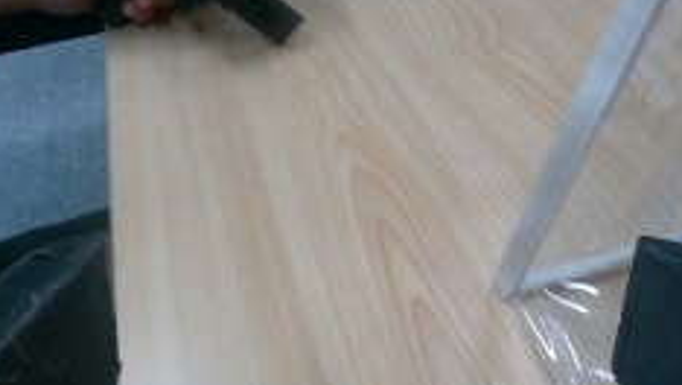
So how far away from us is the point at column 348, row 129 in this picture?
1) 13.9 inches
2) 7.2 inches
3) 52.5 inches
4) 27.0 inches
1) 13.9 inches
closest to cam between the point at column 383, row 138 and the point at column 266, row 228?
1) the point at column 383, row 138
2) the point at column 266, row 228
2) the point at column 266, row 228
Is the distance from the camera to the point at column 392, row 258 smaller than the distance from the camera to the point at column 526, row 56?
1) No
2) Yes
2) Yes
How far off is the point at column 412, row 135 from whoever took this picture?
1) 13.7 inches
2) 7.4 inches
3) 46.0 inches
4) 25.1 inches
1) 13.7 inches
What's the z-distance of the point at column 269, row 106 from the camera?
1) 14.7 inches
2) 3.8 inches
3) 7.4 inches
1) 14.7 inches
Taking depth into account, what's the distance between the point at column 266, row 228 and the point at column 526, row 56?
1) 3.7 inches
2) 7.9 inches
2) 7.9 inches
